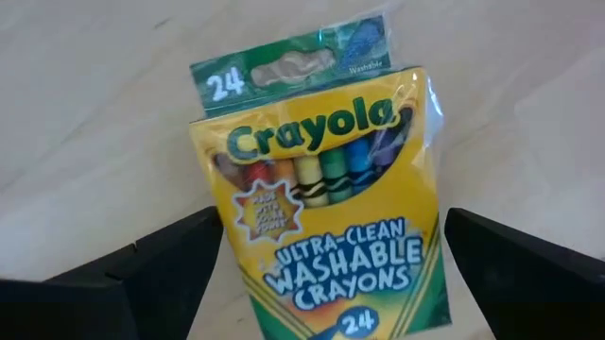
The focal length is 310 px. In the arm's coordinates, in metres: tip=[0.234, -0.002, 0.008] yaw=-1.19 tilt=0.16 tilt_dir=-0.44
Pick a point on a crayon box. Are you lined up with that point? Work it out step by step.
Crayon box: pixel (327, 189)
Spot straight below the gripper: (333, 226)
Gap right in the image ≈ -0.004 m
Gap up in the image ≈ 0.018 m
Image right, in the arm's axes = (cos(yaw), sin(yaw)) = (cos(-1.19), sin(-1.19)) = (0.372, -0.928)
Image up, in the arm's axes = (-sin(yaw), cos(yaw)) = (0.928, 0.372)
Move = gap right × image right + gap up × image up = -0.004 × (0.372, -0.928) + 0.018 × (0.928, 0.372) = (0.015, 0.010) m
New position = tip + move = (0.234, -0.002) + (0.015, 0.010) = (0.249, 0.008) m
Length of the move = √(0.015² + 0.010²) = 0.018 m
Lined up (within 0.02 m)? 0.018 < 0.02, so yes
